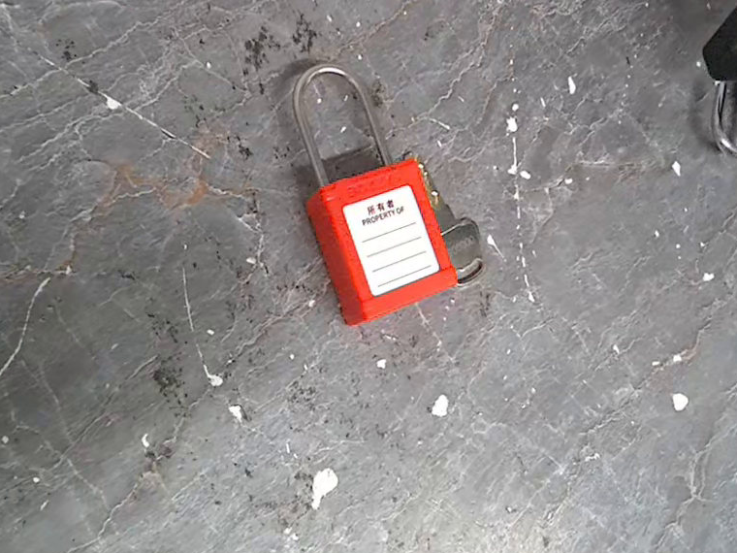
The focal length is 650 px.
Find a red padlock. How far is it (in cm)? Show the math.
Position in the image: (373, 211)
Opposite edges: (306, 205), (420, 165)
Size in pixels = sqrt((420 - 306)^2 + (205 - 165)^2) = 121 px
Actual size: about 4.3 cm
Depth = focal length * actual size / size in pixels = 650 * 4.3 / 121 = 23.1 cm
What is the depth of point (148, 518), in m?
0.21
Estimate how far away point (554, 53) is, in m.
0.28
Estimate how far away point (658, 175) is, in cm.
29.0
